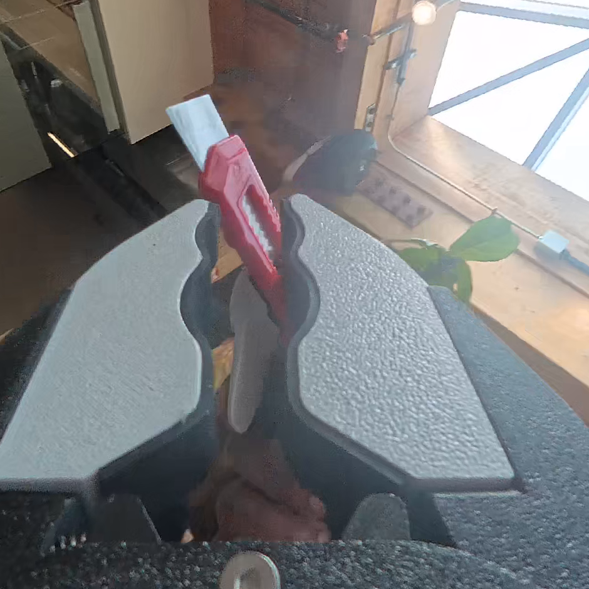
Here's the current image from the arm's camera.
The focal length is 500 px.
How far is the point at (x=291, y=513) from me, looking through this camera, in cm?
About 23.2 cm from the camera.
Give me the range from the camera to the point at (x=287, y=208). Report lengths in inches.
I'd estimate 4.7 in.
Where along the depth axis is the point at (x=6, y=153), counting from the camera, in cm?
Around 283.1 cm.
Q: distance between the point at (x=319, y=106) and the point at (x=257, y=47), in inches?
They're about 26.0 in apart.
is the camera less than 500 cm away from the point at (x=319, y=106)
yes
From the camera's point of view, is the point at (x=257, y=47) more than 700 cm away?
no
